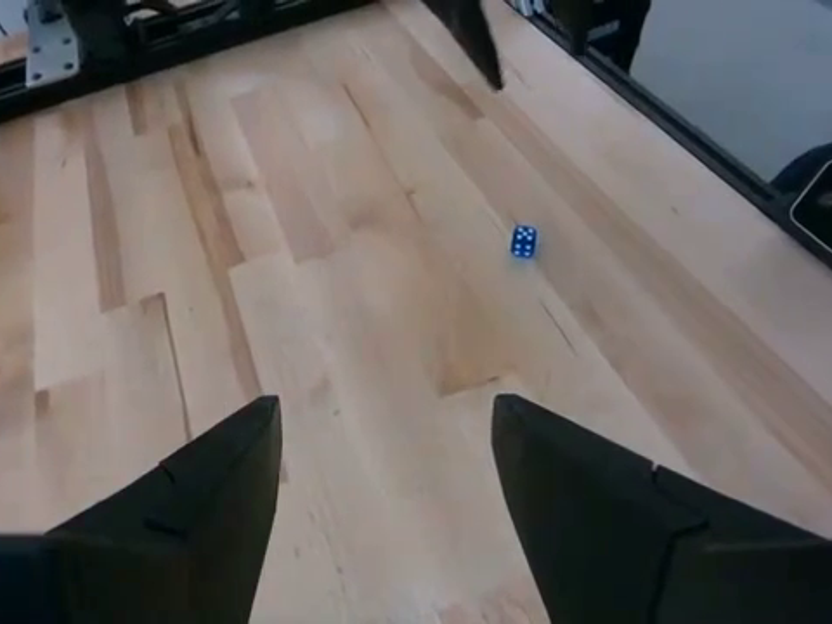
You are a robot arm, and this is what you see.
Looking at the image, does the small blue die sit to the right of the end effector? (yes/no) Yes.
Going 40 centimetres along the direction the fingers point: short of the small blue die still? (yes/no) No.
